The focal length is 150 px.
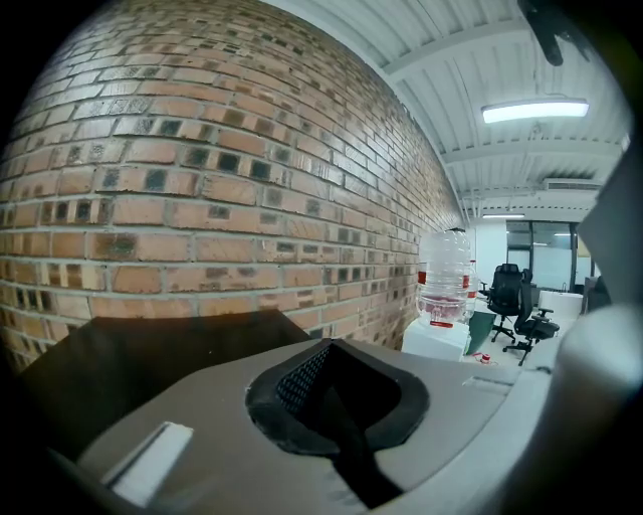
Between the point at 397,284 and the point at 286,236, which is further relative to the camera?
the point at 397,284

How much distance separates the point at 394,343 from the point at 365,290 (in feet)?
1.65

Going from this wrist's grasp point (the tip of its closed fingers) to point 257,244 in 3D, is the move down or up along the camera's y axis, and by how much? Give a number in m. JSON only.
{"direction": "up", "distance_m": 0.084}

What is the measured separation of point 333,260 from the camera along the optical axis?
1.457ft

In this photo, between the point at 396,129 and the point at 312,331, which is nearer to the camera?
the point at 312,331

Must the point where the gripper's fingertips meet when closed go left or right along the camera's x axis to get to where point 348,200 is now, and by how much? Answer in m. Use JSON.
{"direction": "right", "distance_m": 0.063}

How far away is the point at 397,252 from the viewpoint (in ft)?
2.28

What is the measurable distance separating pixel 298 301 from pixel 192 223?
11.63 inches

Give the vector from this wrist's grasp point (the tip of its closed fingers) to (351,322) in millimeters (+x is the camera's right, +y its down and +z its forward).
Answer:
(80, 173, 403)

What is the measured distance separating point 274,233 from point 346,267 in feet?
0.81

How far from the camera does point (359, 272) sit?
0.52 m

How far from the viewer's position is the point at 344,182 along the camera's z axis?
456 mm

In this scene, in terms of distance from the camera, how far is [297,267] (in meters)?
0.38

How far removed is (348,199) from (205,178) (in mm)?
392

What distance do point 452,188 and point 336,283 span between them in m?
3.00

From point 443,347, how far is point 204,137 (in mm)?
1021

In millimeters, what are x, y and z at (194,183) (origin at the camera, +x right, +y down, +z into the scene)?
(-254, -146, 220)

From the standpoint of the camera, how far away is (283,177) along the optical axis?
1.096 feet

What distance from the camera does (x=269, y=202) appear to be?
12.57 inches

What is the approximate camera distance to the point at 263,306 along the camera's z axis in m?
0.32

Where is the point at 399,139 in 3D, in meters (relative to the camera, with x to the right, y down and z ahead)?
(0.440, -0.723, 0.723)

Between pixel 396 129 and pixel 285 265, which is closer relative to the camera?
pixel 285 265

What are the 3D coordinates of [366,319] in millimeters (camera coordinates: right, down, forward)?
(158, 240, 569)

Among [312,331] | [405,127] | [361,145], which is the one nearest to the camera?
[312,331]

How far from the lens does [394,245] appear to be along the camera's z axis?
2.198ft

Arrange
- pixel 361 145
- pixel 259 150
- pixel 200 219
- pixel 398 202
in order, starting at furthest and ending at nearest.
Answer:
pixel 398 202 → pixel 361 145 → pixel 259 150 → pixel 200 219

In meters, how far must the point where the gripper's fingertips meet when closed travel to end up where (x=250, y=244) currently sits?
0.27
